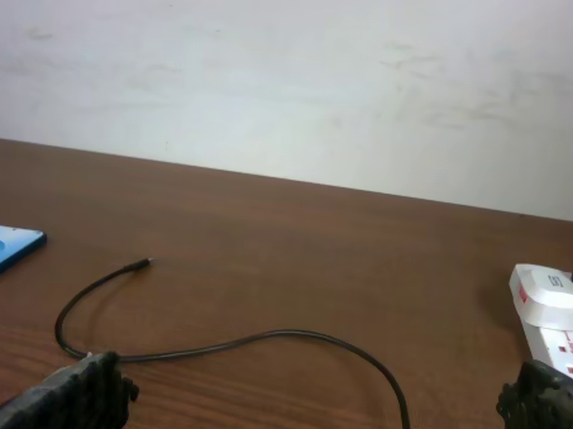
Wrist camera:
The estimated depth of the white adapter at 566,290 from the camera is 33.7 cm.
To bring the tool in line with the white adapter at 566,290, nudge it right.
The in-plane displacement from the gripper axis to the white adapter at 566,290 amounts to 20.1 cm right and 11.7 cm down.
